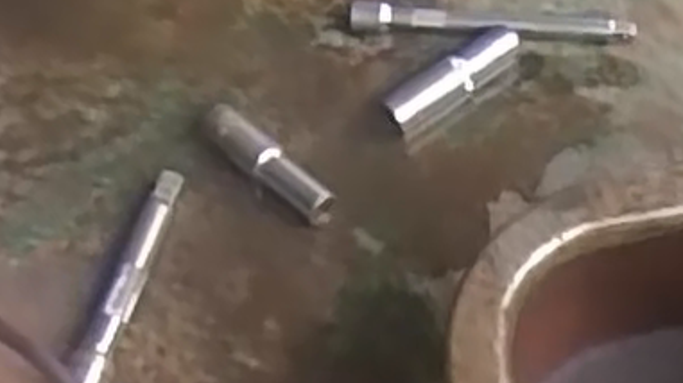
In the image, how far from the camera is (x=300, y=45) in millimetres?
669

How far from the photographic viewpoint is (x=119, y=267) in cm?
58.7

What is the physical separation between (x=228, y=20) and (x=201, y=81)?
0.133 ft

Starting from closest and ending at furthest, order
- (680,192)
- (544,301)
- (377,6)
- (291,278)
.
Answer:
(680,192) < (544,301) < (291,278) < (377,6)

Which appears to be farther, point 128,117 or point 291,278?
point 128,117

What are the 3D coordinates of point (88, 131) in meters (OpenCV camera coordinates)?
(-0.130, -0.032, 0.654)

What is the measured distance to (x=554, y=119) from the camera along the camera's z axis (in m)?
0.624

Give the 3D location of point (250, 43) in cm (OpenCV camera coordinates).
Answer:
(-5.0, -8.1, 67.9)

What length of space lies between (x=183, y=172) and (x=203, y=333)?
90 millimetres

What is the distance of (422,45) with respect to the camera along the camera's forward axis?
64.8 cm

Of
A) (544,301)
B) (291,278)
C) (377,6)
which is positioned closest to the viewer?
(544,301)

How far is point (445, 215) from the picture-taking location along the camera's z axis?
0.600 meters

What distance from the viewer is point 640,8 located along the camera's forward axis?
659 mm

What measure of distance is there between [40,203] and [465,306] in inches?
10.43

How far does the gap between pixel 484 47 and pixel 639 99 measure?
84mm

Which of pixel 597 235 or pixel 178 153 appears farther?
pixel 178 153

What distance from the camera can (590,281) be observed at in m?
0.521

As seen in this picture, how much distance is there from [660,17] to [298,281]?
24.3 centimetres

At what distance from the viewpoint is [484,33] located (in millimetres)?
636

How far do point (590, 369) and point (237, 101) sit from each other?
237 millimetres

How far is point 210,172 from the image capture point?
626 millimetres

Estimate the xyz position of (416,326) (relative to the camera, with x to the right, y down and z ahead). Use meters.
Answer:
(0.035, 0.062, 0.575)
